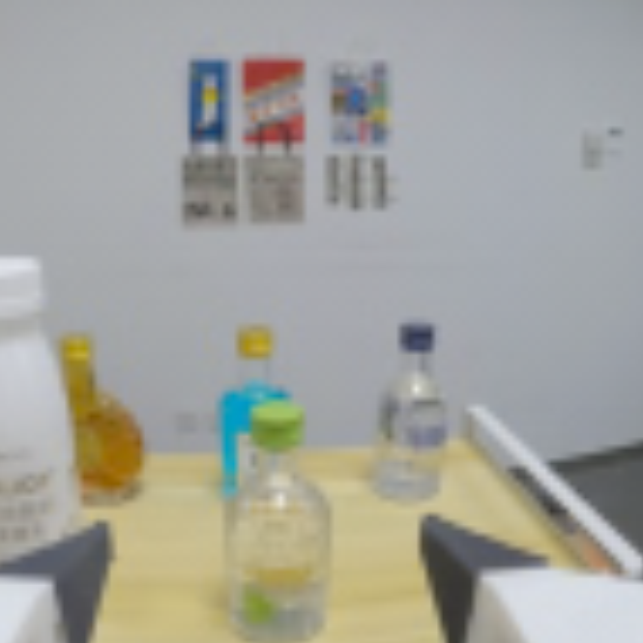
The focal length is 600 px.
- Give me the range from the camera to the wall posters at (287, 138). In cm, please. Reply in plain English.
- The depth of the wall posters at (287, 138) is 191.9 cm.
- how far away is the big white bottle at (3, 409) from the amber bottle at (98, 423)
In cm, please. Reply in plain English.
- The segment joining the amber bottle at (98, 423) and the big white bottle at (3, 409) has a length of 12.6 cm.
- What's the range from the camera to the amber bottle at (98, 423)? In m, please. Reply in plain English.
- From the viewpoint of this photo, the amber bottle at (98, 423) is 0.296 m away.
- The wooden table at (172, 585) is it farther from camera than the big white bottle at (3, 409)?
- yes
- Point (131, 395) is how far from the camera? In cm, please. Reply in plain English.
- The distance between the lens and point (131, 395) is 203.2 cm.
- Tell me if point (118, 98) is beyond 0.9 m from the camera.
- yes
